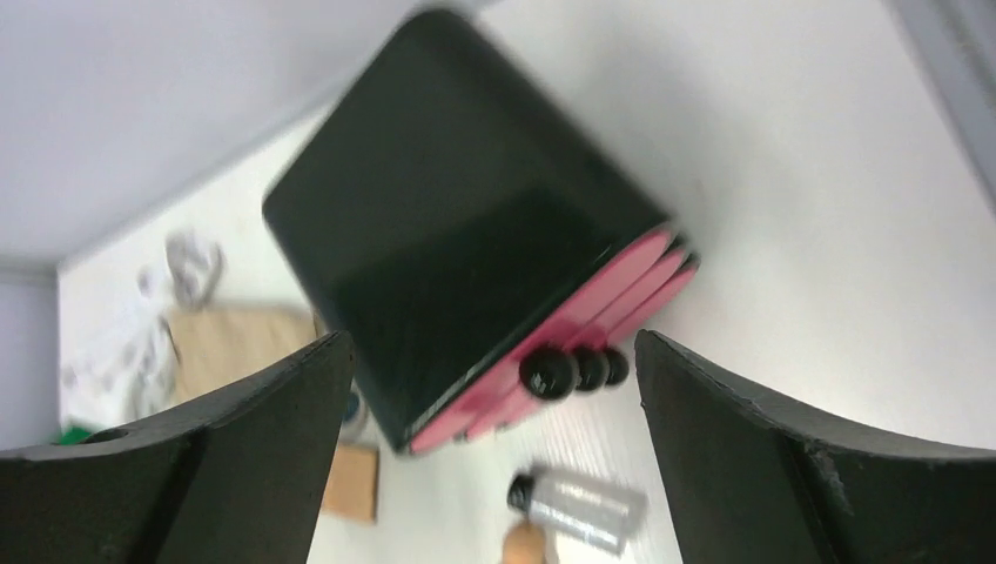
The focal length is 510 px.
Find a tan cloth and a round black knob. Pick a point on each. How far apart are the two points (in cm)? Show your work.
Tan cloth: pixel (229, 340), depth: about 57.0 cm
Round black knob: pixel (547, 369), depth: about 25.3 cm
Gap in the image plane: about 32.7 cm
Depth gap = 57.0 - 25.3 = 31.7 cm
Total distance = sqrt(gap in the image plane^2 + depth gap^2) = sqrt(32.7^2 + 31.7^2) = 45.5 cm
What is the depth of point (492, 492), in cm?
43.2
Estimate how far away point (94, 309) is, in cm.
76.0
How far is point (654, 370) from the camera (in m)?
0.131
